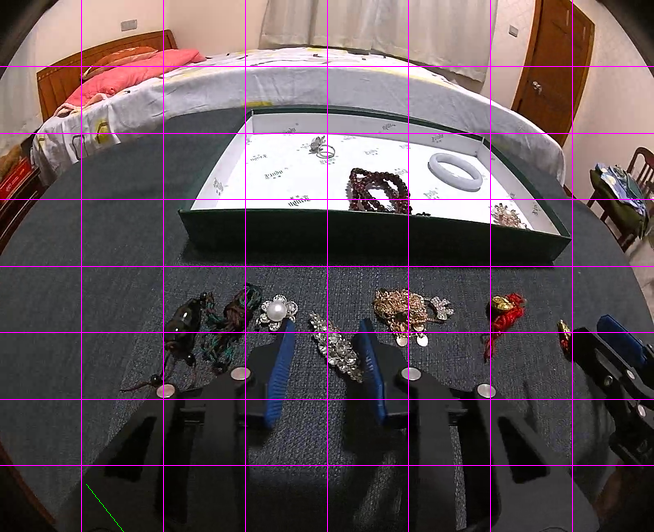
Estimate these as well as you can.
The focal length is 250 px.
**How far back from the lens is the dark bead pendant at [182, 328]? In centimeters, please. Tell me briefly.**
The depth is 11.1 cm.

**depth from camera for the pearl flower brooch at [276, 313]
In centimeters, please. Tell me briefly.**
It's roughly 12.8 cm from the lens.

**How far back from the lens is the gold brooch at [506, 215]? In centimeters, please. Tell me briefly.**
I'd say 19.7 cm.

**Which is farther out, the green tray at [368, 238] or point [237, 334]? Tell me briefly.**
I'd go with the green tray at [368, 238].

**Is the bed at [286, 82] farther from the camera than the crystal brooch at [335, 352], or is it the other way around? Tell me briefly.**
Probably the bed.

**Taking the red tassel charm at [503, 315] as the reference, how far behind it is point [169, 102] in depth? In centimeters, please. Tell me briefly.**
Depth difference is 31.4 cm.

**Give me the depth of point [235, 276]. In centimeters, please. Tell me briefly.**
14.6 cm or so.

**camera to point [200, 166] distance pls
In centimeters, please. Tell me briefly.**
Roughly 22.5 cm from the viewpoint.

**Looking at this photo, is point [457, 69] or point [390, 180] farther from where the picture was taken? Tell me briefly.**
I think point [457, 69].

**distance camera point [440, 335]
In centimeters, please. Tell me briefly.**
Point [440, 335] sits about 13.2 cm away.

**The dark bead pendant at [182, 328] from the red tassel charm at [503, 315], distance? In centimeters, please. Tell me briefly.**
Estimated: 18.6 cm.

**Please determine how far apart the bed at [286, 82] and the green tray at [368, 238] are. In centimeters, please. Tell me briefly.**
Roughly 47.9 cm in a straight line.

